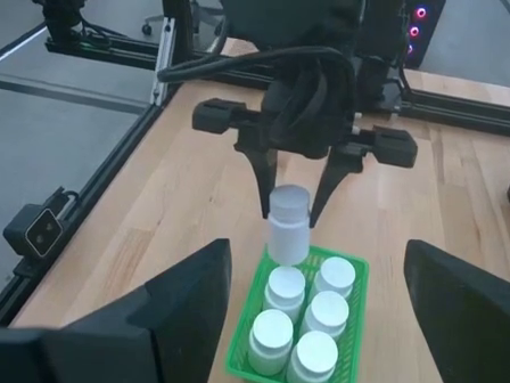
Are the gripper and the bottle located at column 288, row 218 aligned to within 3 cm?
no

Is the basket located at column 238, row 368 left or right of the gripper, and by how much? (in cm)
Looks like 5.0 cm to the left.

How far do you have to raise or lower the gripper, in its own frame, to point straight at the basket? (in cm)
The basket is 20.0 cm down.

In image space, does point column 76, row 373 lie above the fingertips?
No.

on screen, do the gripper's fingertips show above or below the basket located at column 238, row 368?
The gripper's fingertips appear above the basket located at column 238, row 368 in the picture.

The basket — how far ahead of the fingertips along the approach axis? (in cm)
16.3 cm forward.

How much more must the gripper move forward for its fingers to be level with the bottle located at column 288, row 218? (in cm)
20.8 cm or so.

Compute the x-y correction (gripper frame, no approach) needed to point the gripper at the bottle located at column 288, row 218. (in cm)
It's 0.5 cm to the left and 7.2 cm down in the gripper's frame.

